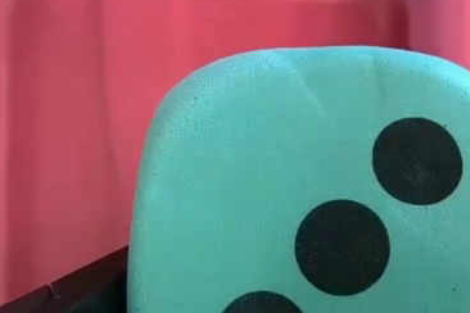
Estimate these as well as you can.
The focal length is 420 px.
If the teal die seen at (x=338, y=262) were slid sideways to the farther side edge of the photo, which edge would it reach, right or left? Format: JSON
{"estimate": "left"}
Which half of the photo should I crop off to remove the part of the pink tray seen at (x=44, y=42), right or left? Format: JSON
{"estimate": "left"}
